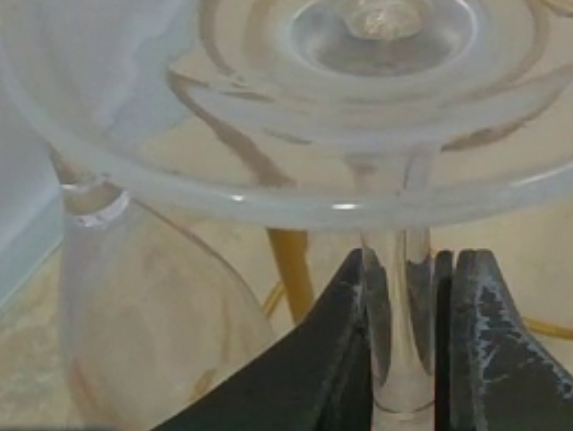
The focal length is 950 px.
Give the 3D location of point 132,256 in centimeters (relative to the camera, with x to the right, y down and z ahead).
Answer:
(-3.3, 0.9, 22.9)

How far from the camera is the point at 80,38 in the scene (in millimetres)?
129

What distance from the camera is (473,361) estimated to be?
0.101 m

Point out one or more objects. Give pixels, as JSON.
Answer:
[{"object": "upturned wine glass", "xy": [372, 27]}]

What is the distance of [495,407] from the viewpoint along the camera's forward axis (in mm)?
87

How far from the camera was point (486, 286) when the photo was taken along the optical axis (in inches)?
5.04

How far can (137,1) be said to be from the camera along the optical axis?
0.134 m

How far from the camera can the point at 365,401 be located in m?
0.108

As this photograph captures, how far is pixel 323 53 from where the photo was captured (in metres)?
0.128

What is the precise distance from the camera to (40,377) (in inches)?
19.27
